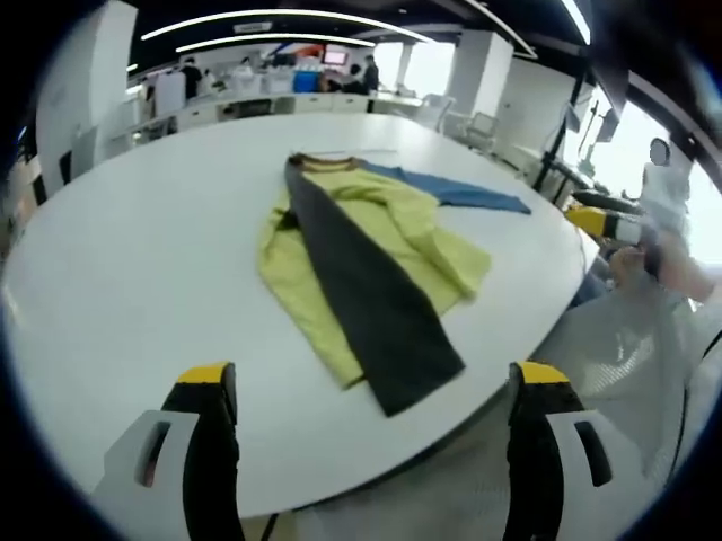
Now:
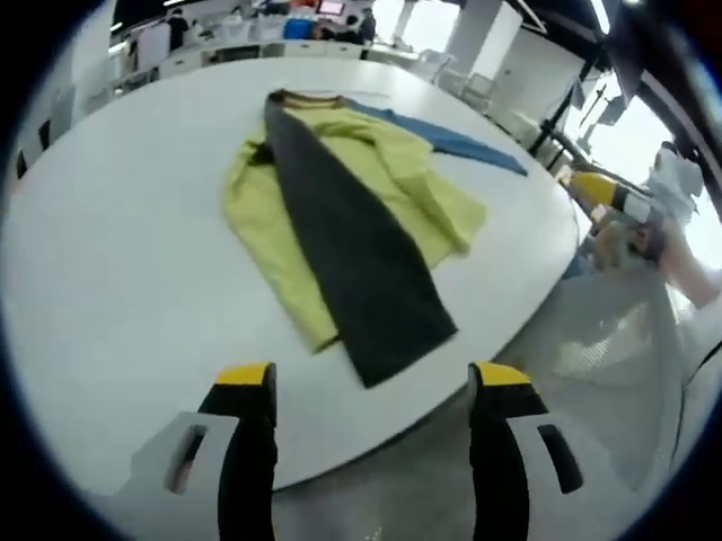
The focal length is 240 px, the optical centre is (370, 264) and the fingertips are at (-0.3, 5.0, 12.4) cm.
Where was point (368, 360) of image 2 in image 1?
[388, 395]
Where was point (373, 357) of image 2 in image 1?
[393, 392]
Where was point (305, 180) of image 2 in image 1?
[325, 247]
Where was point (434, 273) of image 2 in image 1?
[444, 320]
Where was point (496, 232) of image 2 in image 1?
[502, 275]
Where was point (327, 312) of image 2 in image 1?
[353, 357]
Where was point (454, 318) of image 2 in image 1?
[462, 356]
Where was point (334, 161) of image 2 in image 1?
[351, 226]
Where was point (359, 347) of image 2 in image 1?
[381, 384]
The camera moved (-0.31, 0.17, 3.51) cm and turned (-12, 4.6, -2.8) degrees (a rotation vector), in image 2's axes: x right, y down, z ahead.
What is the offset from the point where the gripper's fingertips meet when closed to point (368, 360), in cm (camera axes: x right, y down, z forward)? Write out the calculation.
In image 1: (388, 395)
Lens distortion: too large to triangulate
Estimated depth: about 15.0 cm
Right of the camera: about -0.1 cm
Down from the camera: about 6.4 cm
From the fingertips = (right, down, depth) - fingertips = (-0.1, 6.4, 15.0) - (-0.3, 5.0, 12.4) = (0.2, 1.4, 2.6) cm
If I closed now, would that point be between the fingertips? no
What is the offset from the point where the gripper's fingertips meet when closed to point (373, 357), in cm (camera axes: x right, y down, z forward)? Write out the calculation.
In image 1: (393, 392)
Lens distortion: too large to triangulate
Estimated depth: about 15.2 cm
Right of the camera: about 0.2 cm
Down from the camera: about 6.3 cm
From the fingertips = (right, down, depth) - fingertips = (0.2, 6.3, 15.2) - (-0.3, 5.0, 12.4) = (0.5, 1.3, 2.8) cm
If I closed now, would that point be between the fingertips? no
